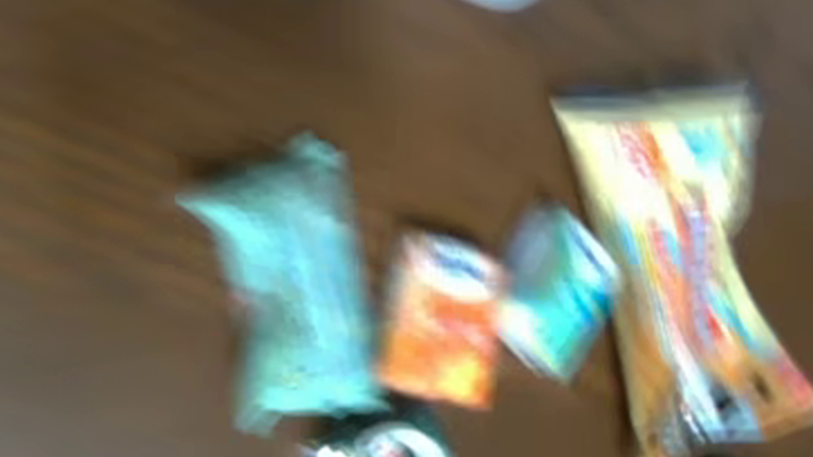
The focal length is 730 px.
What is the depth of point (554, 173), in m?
0.42
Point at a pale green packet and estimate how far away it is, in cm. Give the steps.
Location: (276, 211)
Edge pixels: (258, 164), (308, 412)
Size in pixels = sqrt((308 - 258)**2 + (412 - 164)**2) = 253 px
Actual size ~ 11.4 cm
Depth = focal length * actual size / size in pixels = 730 * 11.4 / 253 = 32.9 cm
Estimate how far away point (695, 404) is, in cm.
38.4
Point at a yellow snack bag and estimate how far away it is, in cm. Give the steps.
Location: (717, 390)
Edge pixels: (652, 96), (733, 440)
Size in pixels = sqrt((733 - 652)**2 + (440 - 96)**2) = 353 px
Actual size ~ 19.3 cm
Depth = focal length * actual size / size in pixels = 730 * 19.3 / 353 = 39.9 cm
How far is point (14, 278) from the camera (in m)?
0.30
